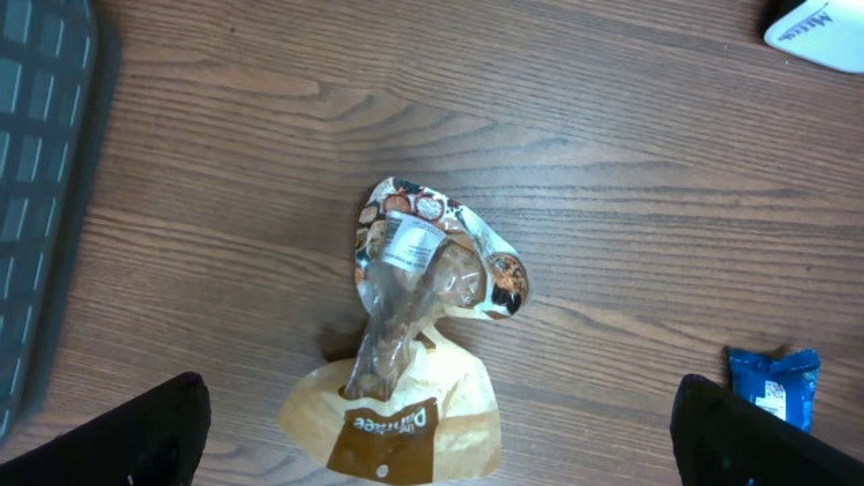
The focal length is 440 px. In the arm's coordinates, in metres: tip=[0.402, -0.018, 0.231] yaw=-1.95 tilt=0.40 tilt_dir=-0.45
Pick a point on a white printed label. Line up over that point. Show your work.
White printed label: pixel (412, 240)
Where the gripper would land: (423, 279)
Error right in the image ≈ -0.008 m
Error up in the image ≈ 0.025 m
Image right, in the arm's axes = (cos(yaw), sin(yaw)) = (cos(-1.95), sin(-1.95)) = (-0.370, -0.929)
Image up, in the arm's axes = (-sin(yaw), cos(yaw)) = (0.929, -0.370)
Move = error right × image right + error up × image up = -0.008 × (-0.370, -0.929) + 0.025 × (0.929, -0.370) = (0.026, -0.002) m
New position = tip + move = (0.402, -0.018) + (0.026, -0.002) = (0.428, -0.020) m
Distance to move = √(0.026² + (-0.002)²) = 0.026 m
Already lined up (within 0.02 m)? 0.026 ≥ 0.02, so no
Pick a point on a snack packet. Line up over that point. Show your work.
Snack packet: pixel (388, 413)
Where the gripper would land: (423, 279)
Error right in the image ≈ -0.022 m
Error up in the image ≈ -0.090 m
Image right, in the arm's axes = (cos(yaw), sin(yaw)) = (cos(-1.95), sin(-1.95)) = (-0.370, -0.929)
Image up, in the arm's axes = (-sin(yaw), cos(yaw)) = (0.929, -0.370)
Move = error right × image right + error up × image up = -0.022 × (-0.370, -0.929) + (-0.090) × (0.929, -0.370) = (-0.075, 0.054) m
New position = tip + move = (0.402, -0.018) + (-0.075, 0.054) = (0.327, 0.036) m
Distance to move = √((-0.075)² + 0.054²) = 0.092 m
Already lined up (within 0.02 m)? 0.092 ≥ 0.02, so no
